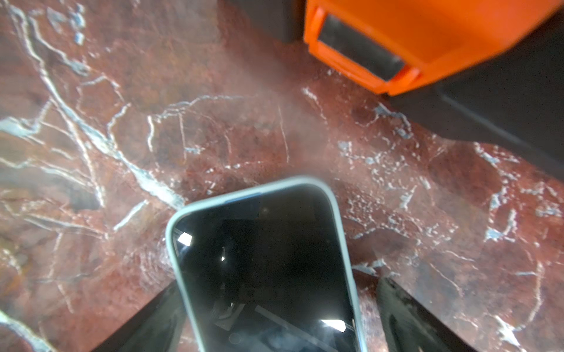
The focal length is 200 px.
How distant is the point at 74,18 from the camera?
3.37 inches

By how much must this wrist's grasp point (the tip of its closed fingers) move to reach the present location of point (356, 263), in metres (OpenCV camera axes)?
(0.036, -0.010, 0.001)

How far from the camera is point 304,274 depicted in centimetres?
9.2

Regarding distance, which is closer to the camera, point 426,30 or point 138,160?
point 426,30

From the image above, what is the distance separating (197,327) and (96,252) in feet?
0.199

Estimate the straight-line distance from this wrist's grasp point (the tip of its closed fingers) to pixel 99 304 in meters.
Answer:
0.093

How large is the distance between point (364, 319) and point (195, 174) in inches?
4.20

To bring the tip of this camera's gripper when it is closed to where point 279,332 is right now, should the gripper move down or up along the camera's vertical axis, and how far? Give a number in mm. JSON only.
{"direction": "down", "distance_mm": 21}

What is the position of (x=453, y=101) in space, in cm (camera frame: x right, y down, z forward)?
(4.4, -1.8, 5.1)

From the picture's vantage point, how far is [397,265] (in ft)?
0.314

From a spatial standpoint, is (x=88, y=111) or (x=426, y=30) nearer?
(x=426, y=30)

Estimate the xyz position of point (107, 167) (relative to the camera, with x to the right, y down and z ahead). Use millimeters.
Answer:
(-81, -3, 92)

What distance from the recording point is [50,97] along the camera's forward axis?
8.9 cm

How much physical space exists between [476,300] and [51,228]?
0.690ft

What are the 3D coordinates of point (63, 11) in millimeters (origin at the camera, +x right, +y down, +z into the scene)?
(-95, -66, 85)

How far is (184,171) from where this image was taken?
9.2 cm

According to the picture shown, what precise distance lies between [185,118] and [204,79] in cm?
1.8

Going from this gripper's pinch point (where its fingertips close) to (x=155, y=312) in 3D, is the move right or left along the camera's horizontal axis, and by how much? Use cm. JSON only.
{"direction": "left", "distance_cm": 4.6}

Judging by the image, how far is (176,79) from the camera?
0.088 meters

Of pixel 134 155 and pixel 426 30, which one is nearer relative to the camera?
pixel 426 30

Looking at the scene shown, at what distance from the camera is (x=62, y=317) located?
0.101m

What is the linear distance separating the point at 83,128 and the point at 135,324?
0.083 metres

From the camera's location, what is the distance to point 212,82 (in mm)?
88

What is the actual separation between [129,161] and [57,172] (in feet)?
0.115

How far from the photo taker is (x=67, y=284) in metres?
0.099
